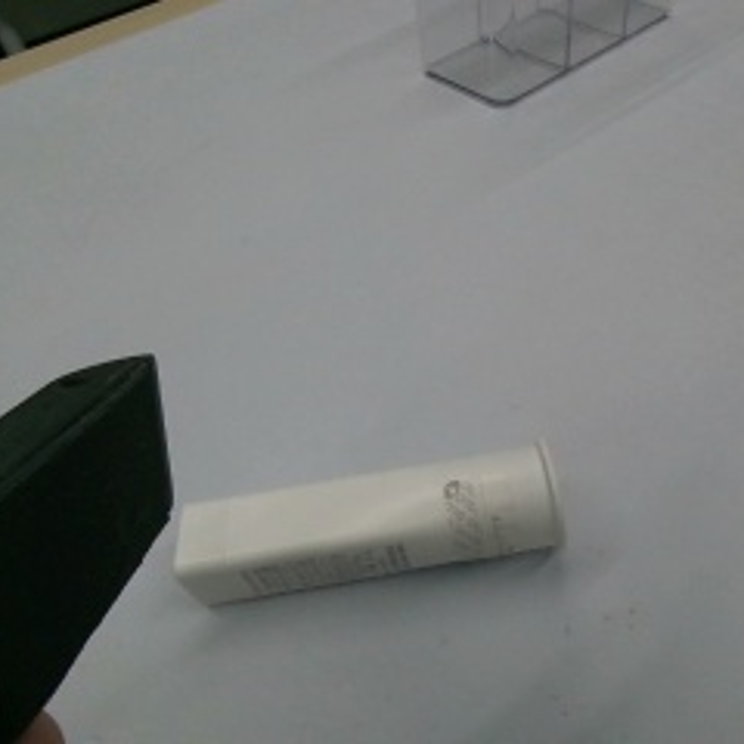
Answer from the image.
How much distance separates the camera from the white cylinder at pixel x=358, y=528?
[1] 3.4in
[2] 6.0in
[2] 6.0in
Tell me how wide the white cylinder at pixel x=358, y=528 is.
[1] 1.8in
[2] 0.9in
[2] 0.9in
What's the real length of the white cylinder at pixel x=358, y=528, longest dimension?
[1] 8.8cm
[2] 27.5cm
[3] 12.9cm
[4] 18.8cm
[1] 8.8cm
